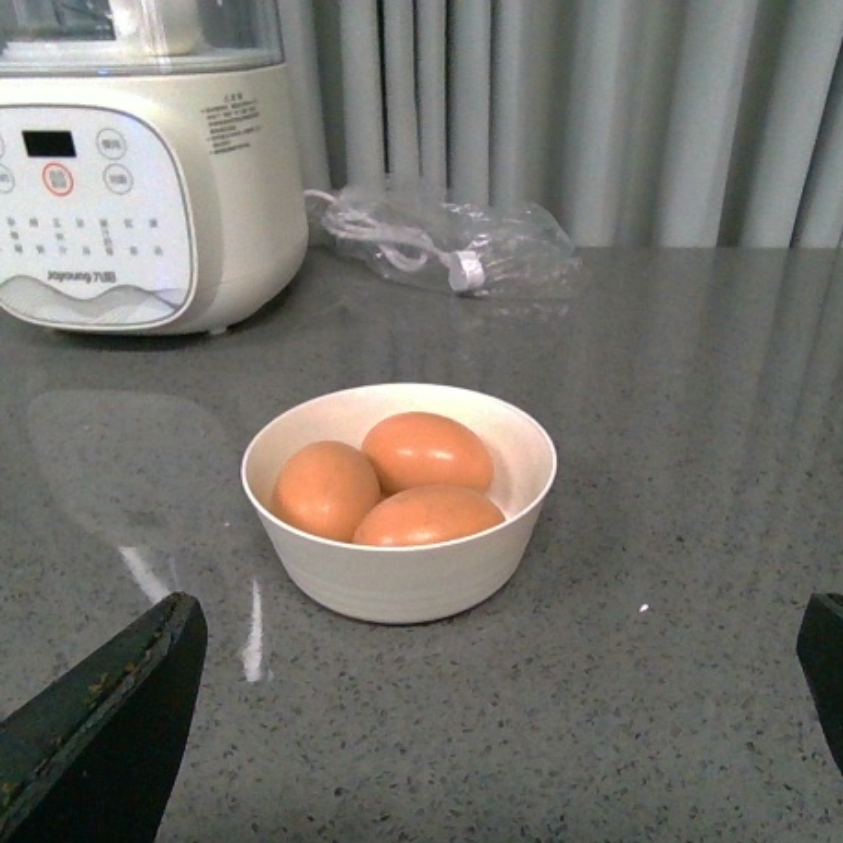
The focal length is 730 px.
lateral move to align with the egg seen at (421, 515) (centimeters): left by 1.1
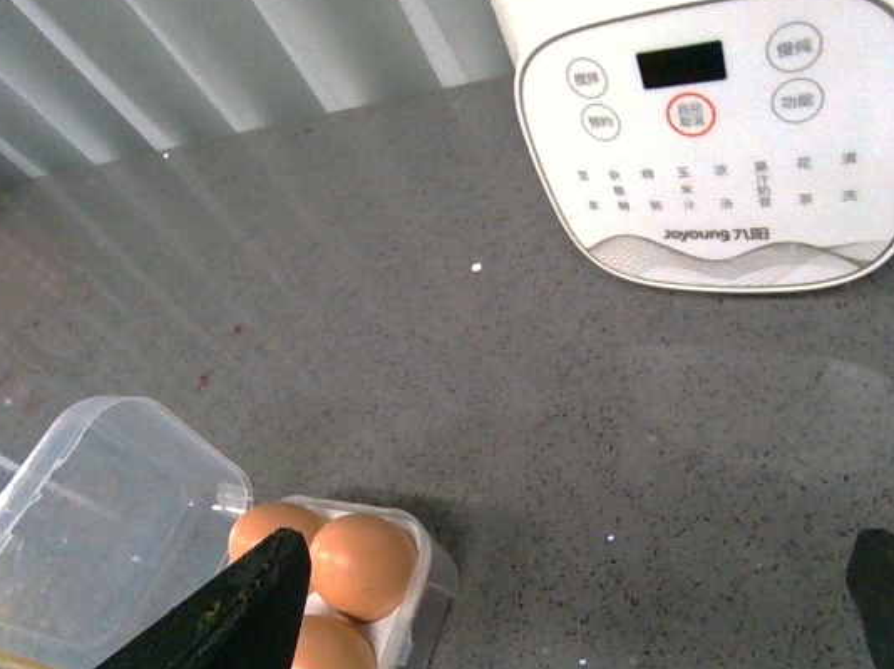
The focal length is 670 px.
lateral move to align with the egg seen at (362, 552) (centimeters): left by 6.6
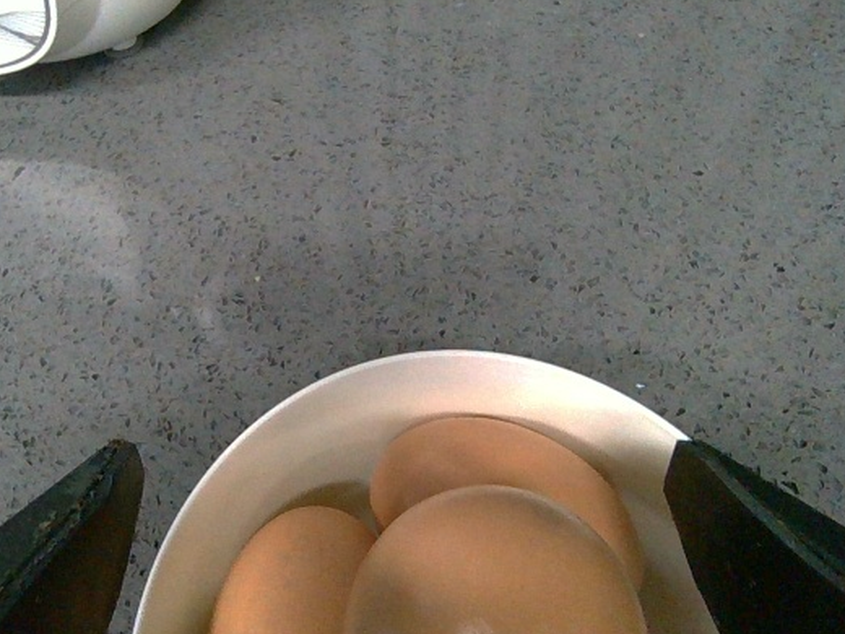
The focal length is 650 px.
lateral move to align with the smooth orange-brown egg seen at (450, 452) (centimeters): right by 1.4
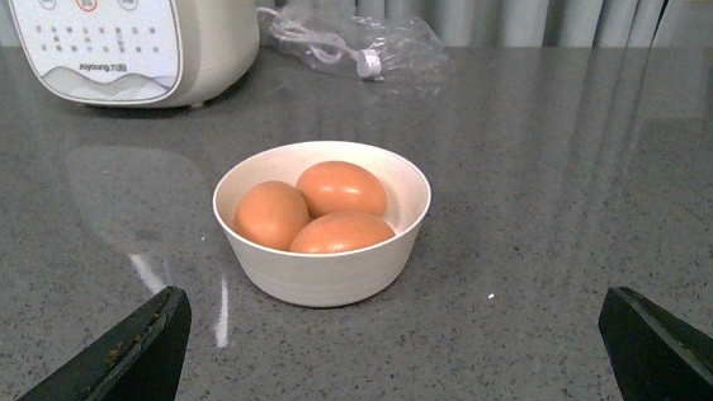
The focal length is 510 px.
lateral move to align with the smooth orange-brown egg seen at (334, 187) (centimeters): left by 1.5
